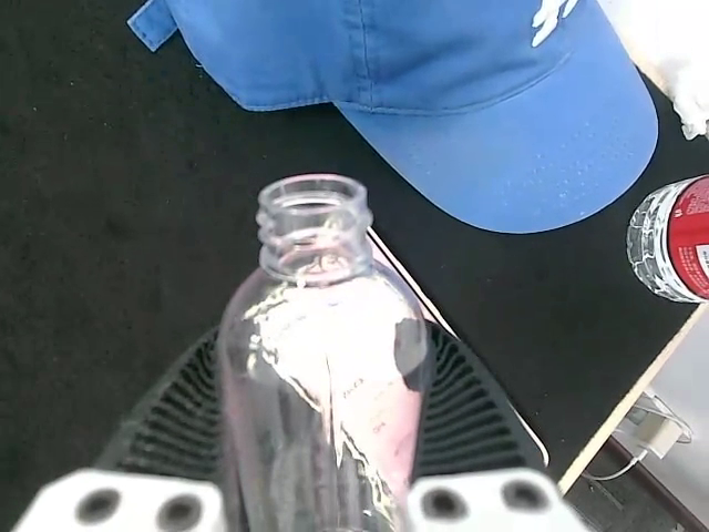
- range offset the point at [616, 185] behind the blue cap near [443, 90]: 0.041 m
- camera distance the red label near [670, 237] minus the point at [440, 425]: 0.163 m
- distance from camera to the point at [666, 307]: 0.280 m
